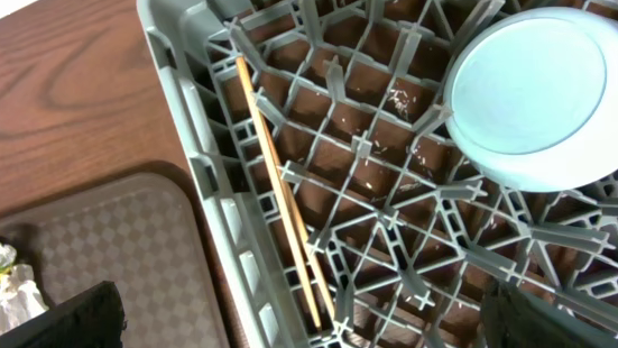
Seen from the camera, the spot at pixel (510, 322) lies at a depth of 7.9 cm.
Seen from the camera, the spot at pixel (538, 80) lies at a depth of 21.2 cm.
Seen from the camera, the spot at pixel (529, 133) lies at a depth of 21.4 cm.
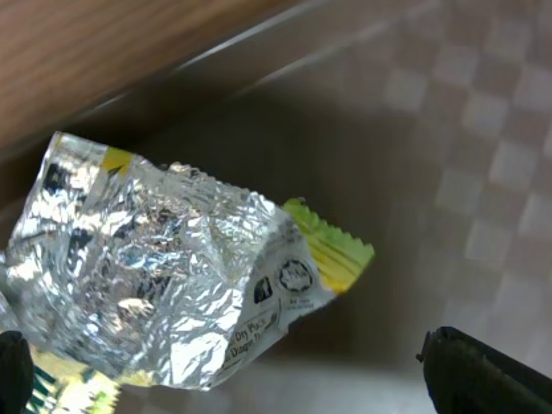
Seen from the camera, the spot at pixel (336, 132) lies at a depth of 14.3 cm.
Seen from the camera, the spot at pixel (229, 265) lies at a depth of 10.1 cm.
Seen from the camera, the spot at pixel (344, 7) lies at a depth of 14.6 cm.
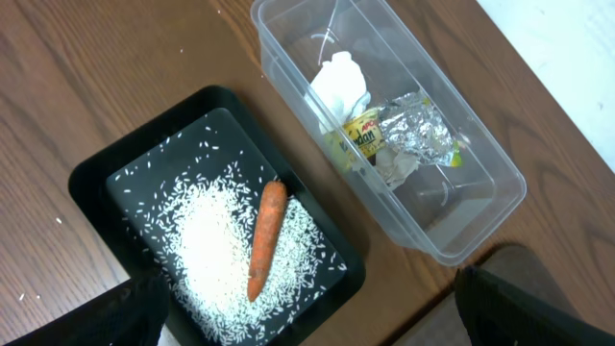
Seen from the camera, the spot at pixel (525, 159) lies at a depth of 44.0 cm.
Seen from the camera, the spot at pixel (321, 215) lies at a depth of 35.3 cm.
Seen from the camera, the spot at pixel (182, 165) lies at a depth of 35.3 cm.
